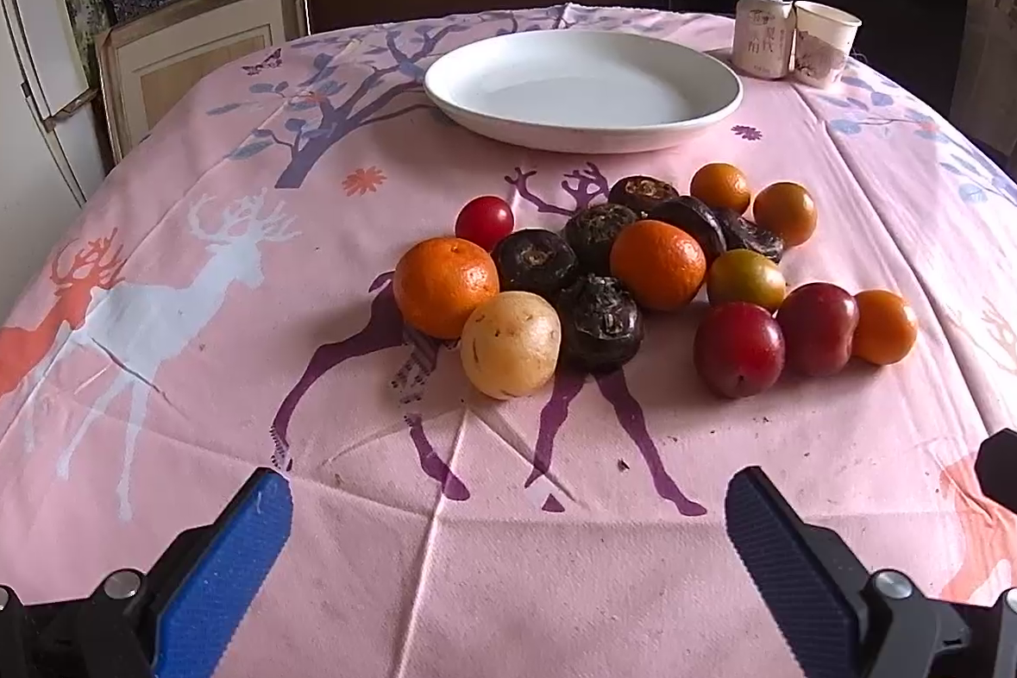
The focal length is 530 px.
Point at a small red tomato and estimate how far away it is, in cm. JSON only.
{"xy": [487, 219], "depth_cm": 26.8}
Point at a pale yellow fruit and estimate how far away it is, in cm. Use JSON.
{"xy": [511, 336], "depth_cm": 19.6}
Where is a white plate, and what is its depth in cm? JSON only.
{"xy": [549, 91], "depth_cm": 42.6}
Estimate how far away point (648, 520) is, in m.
0.172
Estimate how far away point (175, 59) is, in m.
1.038
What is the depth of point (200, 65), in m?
1.058
